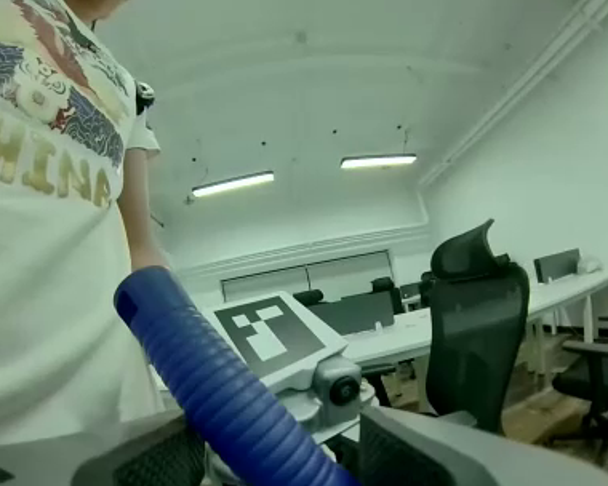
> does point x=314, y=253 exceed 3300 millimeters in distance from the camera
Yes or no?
yes
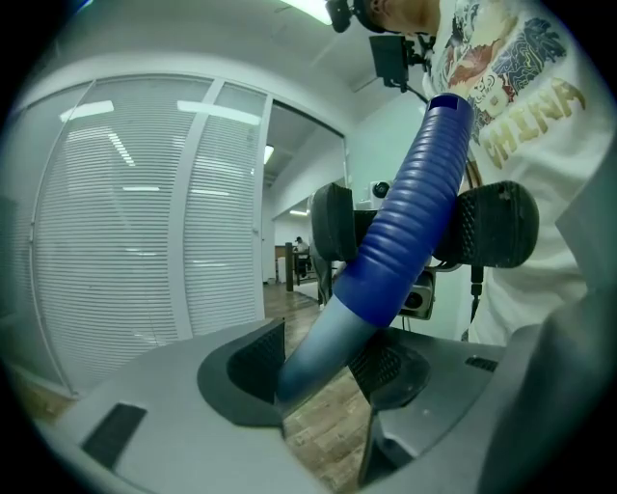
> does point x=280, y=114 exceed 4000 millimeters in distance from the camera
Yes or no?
no
